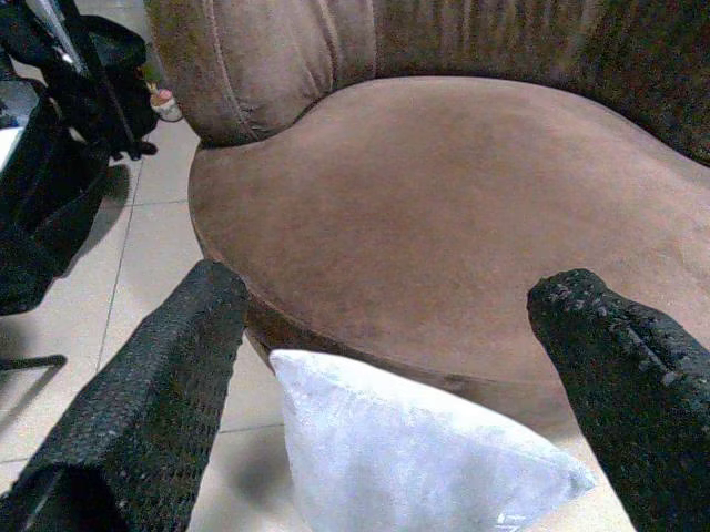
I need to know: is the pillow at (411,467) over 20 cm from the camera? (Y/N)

Y

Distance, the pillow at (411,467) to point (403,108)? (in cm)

approximately 49.9 cm

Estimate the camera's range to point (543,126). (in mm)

approximately 648 mm

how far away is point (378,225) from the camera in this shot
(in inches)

approximately 19.8 in

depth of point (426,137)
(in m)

approximately 0.609 m

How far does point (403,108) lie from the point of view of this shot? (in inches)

approximately 26.5 in

